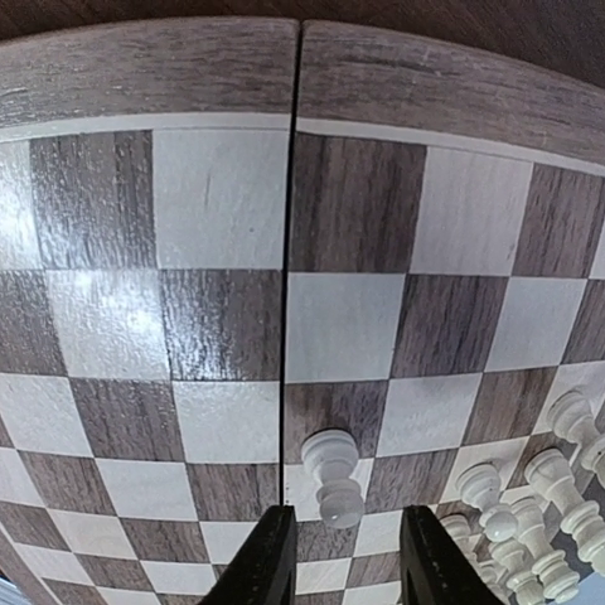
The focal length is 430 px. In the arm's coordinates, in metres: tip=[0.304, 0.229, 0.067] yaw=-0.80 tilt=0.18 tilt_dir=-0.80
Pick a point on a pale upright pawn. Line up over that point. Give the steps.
Pale upright pawn: at (335, 477)
Where the gripper would land: (343, 508)
Error right in the picture ≈ 0.001 m
Error up in the picture ≈ -0.001 m
Picture right, in the arm's axes = (cos(yaw), sin(yaw)) = (cos(-0.80), sin(-0.80)) = (0.697, -0.717)
Picture up, in the arm's axes = (-sin(yaw), cos(yaw)) = (0.717, 0.697)
Move = error right × picture right + error up × picture up = 0.001 × (0.697, -0.717) + (-0.001) × (0.717, 0.697) = (0.000, -0.001) m
New position = tip + move = (0.304, 0.229) + (0.000, -0.001) = (0.304, 0.228) m
Distance to move = √(0.000² + (-0.001)²) = 0.001 m
Lined up before moving (within 0.02 m)? 0.001 < 0.02, so yes
